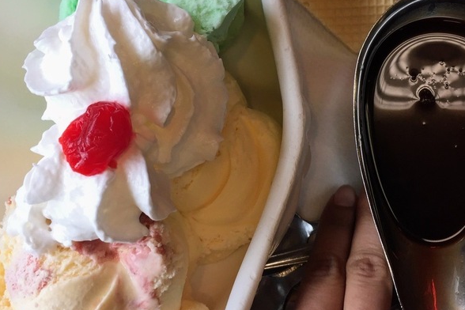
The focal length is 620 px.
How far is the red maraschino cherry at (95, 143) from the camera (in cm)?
18.0
